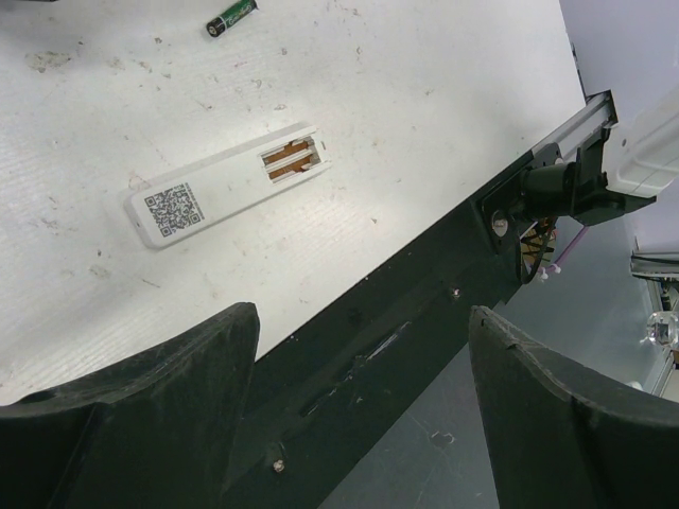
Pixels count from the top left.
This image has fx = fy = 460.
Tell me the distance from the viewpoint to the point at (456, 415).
18.6 inches

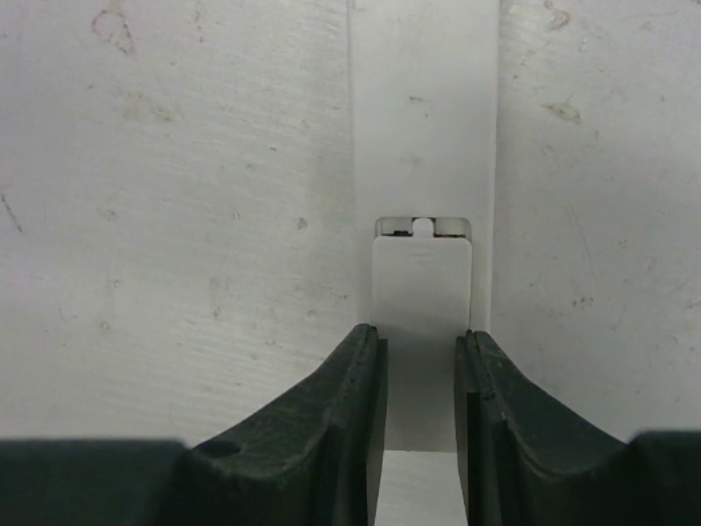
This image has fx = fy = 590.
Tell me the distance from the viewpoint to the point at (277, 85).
6.4 inches

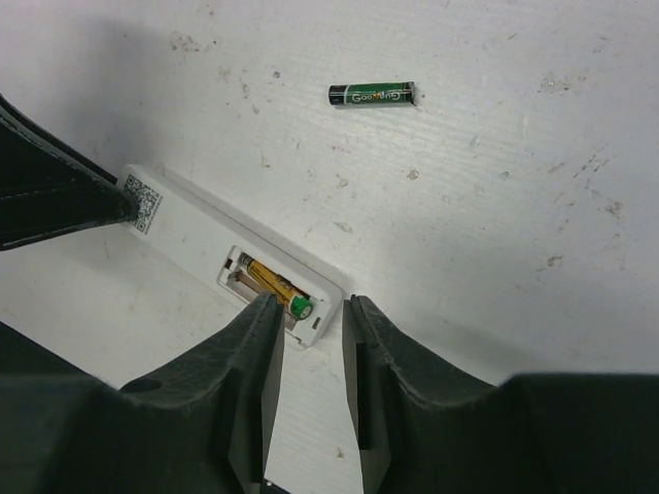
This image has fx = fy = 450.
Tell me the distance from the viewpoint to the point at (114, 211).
9.7 inches

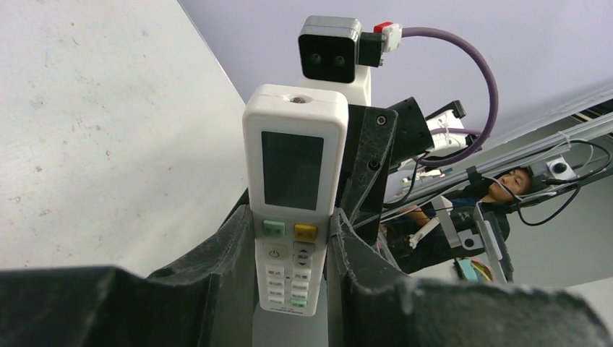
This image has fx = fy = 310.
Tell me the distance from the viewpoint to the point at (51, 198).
11.7 inches

